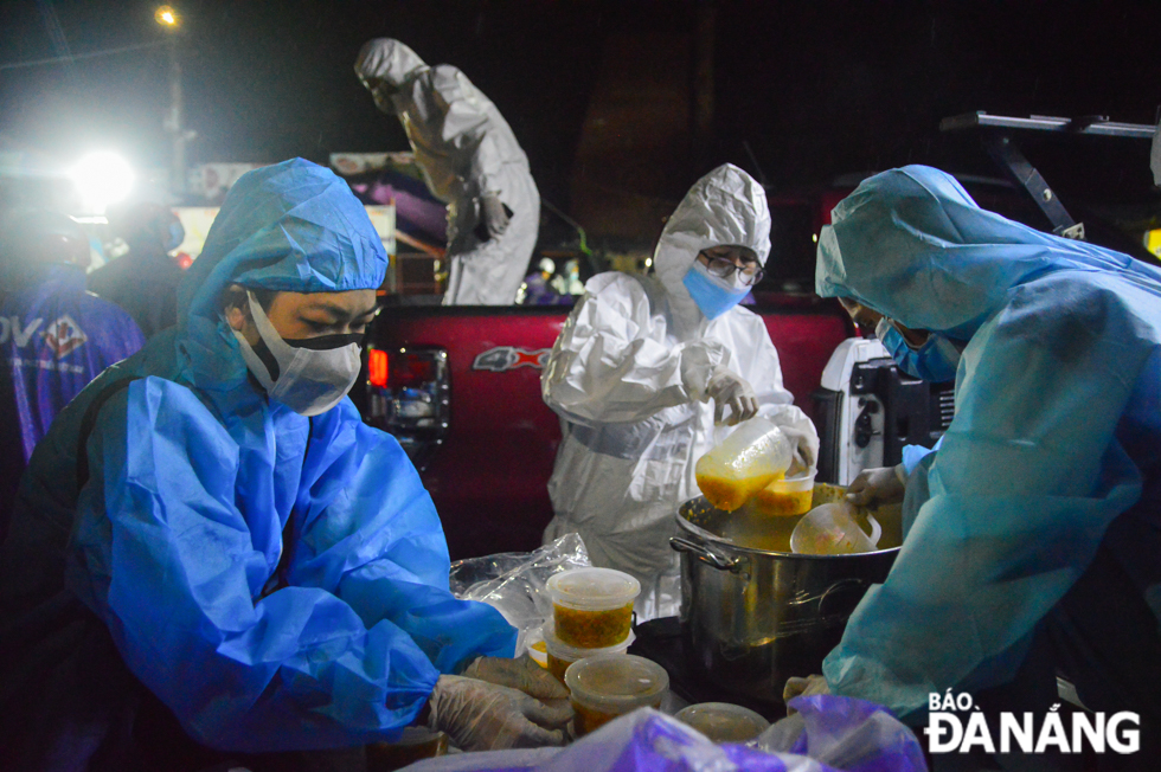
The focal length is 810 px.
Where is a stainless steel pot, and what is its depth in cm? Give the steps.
Pixel: (764, 602)
Opposite edges: (681, 602), (885, 578)
Span in the image = √((885 - 681)² + (602 - 578)²) = 205 px
Real span ≈ 28.6 cm
Depth = focal length · real span / span in the image = 810 · 28.6 / 205 = 113.0 cm
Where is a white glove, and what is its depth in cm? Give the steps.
Pixel: (493, 715)
Opposite edges: (428, 703), (563, 729)
Span in the image = √((563 - 428)² + (729 - 703)²) = 137 px
Real span ≈ 16.4 cm
Depth = focal length · real span / span in the image = 810 · 16.4 / 137 = 97.0 cm
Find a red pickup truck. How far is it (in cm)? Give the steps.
Pixel: (505, 411)
Opposite edges: (370, 422), (850, 333)
Span in the image = √((850 - 370)² + (422 - 333)²) = 488 px
Real span ≈ 134.1 cm
Depth = focal length · real span / span in the image = 810 · 134.1 / 488 = 222.6 cm
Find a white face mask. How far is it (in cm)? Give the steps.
Pixel: (302, 366)
Opposite edges: (233, 335), (353, 385)
Span in the image = √((353 - 233)² + (385 - 335)²) = 130 px
Real span ≈ 18.1 cm
Depth = focal length · real span / span in the image = 810 · 18.1 / 130 = 112.8 cm
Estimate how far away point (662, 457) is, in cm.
193.3
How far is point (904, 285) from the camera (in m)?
1.083
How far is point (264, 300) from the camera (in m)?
1.113
